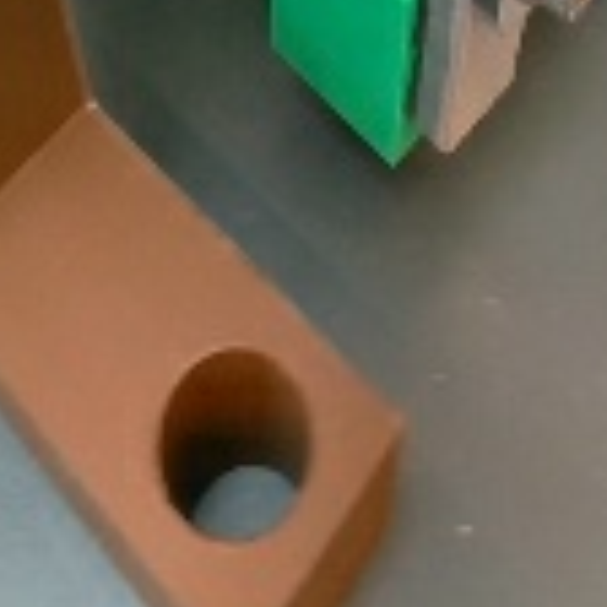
Prompt: Which is at a greater distance from the camera, the surface at column 506, row 289 or the surface at column 35, row 252?
Response: When the surface at column 506, row 289 and the surface at column 35, row 252 are compared by camera distance, the farther is the surface at column 506, row 289.

Prompt: How much distance lies between the surface at column 35, row 252 and the surface at column 127, row 94, point to point?
Response: Straight-line distance, the surface at column 35, row 252 to the surface at column 127, row 94: 0.056 m.

Prompt: From where this photo was taken, how far away is the surface at column 127, row 94?
Response: The distance between the camera and the surface at column 127, row 94 comes out to 0.167 m.

Prompt: Check whether the surface at column 111, row 588 lies at a greater depth than the surface at column 414, row 208. Reply YES or NO.
Response: NO

Prompt: What depth would a depth sensor at the camera report for the surface at column 604, row 170?
Response: Relative to the camera, the surface at column 604, row 170 sits at a depth of 0.160 m.

Prompt: How far apart, point to point, are the surface at column 506, row 289 and the surface at column 111, row 588?
Response: The distance from the surface at column 506, row 289 to the surface at column 111, row 588 is 0.075 m.

Prompt: Could you check if the surface at column 344, row 317 is closer to the camera than 0.07 m? Reply YES or NO.
Response: NO

Prompt: How far is the surface at column 604, row 170 away from the surface at column 344, row 317?
Response: From the surface at column 604, row 170 to the surface at column 344, row 317 it is 0.056 m.

